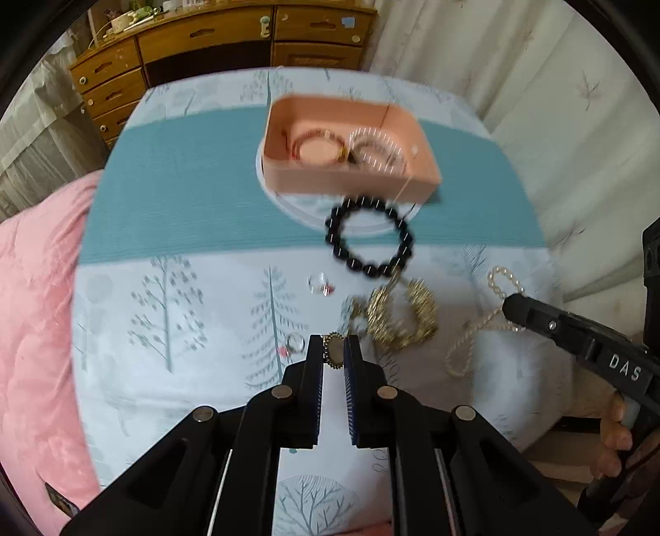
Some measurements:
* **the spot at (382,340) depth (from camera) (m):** 0.210
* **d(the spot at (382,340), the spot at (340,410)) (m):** 0.070
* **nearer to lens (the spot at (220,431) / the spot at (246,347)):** spot at (220,431)
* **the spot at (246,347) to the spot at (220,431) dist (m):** 0.137
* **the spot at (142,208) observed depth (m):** 0.216
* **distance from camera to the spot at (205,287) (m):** 0.206
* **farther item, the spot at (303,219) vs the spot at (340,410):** spot at (303,219)
